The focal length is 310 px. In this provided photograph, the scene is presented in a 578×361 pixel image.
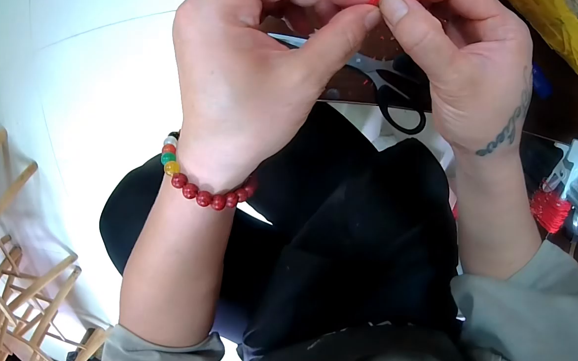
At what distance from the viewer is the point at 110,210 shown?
26.0 centimetres

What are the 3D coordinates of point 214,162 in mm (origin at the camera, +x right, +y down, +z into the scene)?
(-35, -9, 140)

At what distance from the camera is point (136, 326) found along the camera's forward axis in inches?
7.73

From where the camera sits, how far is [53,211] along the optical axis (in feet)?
3.03

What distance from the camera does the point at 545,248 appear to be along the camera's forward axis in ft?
0.66

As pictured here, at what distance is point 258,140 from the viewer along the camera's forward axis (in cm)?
13.4

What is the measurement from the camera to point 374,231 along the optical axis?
31.4 centimetres

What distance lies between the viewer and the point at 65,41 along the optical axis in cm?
58.9

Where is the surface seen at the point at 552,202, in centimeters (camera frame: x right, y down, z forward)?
(35.1, 1.3, 29.2)

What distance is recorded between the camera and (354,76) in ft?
0.79

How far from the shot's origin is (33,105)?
2.205ft
